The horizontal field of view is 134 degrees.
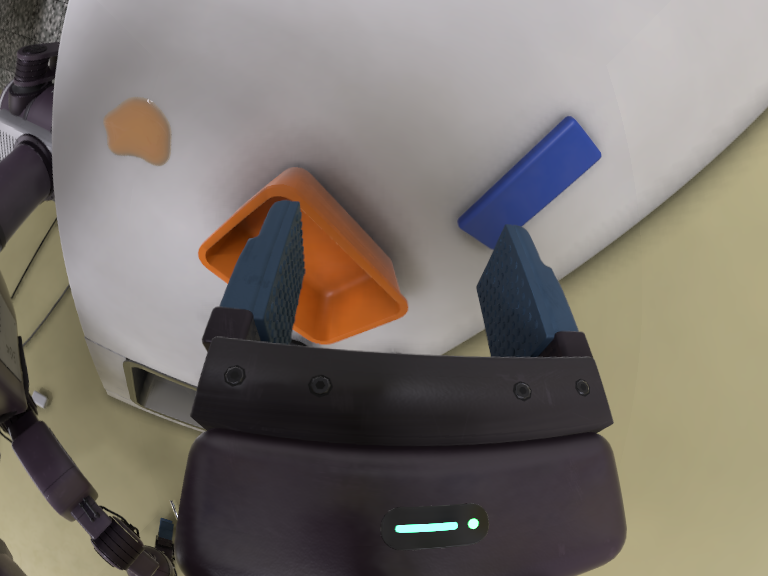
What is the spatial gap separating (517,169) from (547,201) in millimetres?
44

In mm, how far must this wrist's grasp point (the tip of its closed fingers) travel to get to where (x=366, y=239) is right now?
162

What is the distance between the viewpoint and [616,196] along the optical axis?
0.26 m

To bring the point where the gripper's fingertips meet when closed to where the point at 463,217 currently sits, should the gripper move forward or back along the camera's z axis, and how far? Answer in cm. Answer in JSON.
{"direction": "forward", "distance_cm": 14.9}

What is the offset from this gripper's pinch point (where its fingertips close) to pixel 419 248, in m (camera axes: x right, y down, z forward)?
(0.029, -0.023, 0.189)

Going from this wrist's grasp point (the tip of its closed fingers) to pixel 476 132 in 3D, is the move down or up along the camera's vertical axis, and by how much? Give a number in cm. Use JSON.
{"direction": "up", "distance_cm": 10.3}

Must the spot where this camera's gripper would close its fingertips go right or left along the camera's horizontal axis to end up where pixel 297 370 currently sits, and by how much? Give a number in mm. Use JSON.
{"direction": "left", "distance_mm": 23}

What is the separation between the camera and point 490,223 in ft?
0.91

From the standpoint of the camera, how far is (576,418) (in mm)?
62

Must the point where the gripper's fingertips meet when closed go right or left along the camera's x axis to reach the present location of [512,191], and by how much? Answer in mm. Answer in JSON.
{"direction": "right", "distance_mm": 100}

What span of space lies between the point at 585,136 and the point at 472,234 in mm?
133

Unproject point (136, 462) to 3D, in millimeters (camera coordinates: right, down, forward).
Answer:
(-792, 559, 738)

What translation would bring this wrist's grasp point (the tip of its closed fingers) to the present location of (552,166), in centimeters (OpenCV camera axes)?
(12.9, -8.2, 9.8)

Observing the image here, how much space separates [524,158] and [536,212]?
53 mm

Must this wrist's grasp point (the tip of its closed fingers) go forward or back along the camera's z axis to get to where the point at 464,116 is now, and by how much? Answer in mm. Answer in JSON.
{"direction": "forward", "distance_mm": 87}

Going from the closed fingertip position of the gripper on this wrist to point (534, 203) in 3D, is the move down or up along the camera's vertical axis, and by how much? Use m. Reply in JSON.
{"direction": "up", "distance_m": 0.057}

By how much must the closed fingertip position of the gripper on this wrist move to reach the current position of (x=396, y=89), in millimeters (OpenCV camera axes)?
(3, -124, 73)

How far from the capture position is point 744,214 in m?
0.17

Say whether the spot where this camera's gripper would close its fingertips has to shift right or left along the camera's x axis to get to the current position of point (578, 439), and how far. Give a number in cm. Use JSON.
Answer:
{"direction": "right", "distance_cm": 3.7}

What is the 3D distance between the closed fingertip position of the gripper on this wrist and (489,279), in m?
0.04
